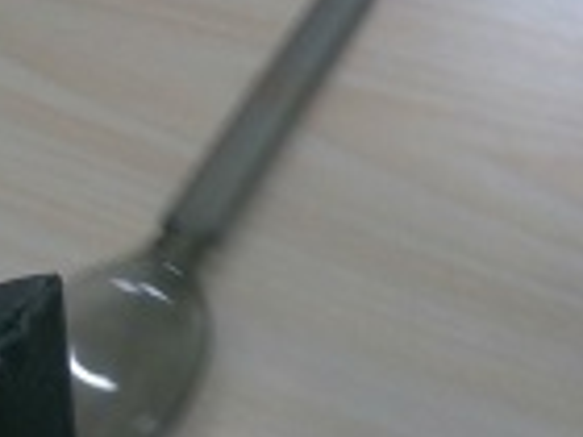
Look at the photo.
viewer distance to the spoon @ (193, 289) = 153 millimeters
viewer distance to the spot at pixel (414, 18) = 200 millimeters
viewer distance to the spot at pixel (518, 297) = 155 millimeters
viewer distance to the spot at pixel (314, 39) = 194 millimeters
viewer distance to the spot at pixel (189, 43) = 198 millimeters
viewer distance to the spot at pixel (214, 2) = 206 millimeters
